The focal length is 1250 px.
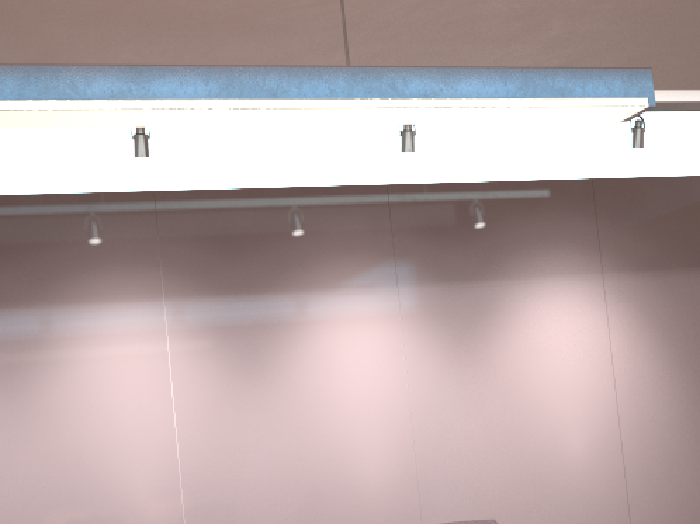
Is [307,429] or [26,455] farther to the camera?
[307,429]

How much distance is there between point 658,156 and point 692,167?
301mm

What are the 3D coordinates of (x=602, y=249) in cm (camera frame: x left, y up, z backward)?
(-180, 9, -886)

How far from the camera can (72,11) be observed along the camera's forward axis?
4943 millimetres

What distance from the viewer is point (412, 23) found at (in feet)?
17.8

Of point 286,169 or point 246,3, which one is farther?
point 286,169

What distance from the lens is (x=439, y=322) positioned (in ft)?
27.6

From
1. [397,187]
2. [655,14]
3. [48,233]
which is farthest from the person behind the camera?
[397,187]

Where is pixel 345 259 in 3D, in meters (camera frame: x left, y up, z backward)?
(0.03, 0.02, -8.27)

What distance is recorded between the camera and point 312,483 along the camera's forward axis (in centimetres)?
796

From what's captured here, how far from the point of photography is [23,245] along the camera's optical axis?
769 cm

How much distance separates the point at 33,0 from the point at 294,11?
1020mm

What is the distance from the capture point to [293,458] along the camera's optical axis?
7.95 m

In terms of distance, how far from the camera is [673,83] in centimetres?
678

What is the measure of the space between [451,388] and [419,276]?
2.59 feet

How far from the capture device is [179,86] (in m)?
3.86

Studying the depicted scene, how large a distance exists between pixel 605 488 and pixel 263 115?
5.39 metres

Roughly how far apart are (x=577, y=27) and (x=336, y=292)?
305 cm

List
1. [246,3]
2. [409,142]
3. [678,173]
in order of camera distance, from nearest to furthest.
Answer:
[246,3] → [409,142] → [678,173]

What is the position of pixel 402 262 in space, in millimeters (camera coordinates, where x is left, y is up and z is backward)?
(-356, -2, -8390)

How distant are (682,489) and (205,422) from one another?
346 centimetres

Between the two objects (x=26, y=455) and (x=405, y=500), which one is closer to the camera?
(x=26, y=455)

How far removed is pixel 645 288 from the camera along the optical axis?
8.91m
